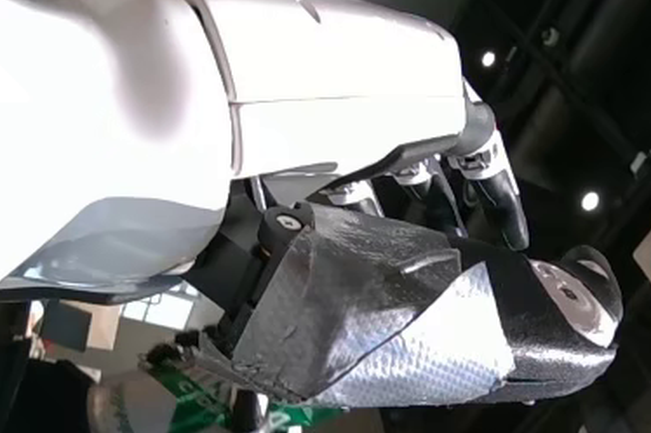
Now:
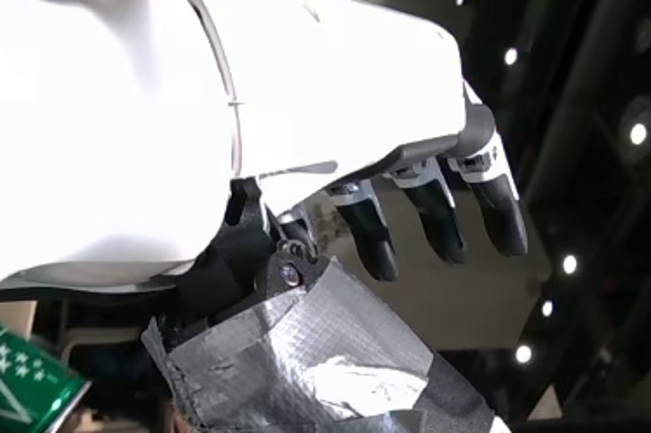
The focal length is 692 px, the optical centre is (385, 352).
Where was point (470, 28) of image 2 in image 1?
hidden
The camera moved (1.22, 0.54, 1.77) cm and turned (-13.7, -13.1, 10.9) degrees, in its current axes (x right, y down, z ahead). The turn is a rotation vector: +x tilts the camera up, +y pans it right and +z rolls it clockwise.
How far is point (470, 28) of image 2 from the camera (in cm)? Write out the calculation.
In image 1: hidden, so can't triangulate
Depth by eye ≈ 430.4 cm
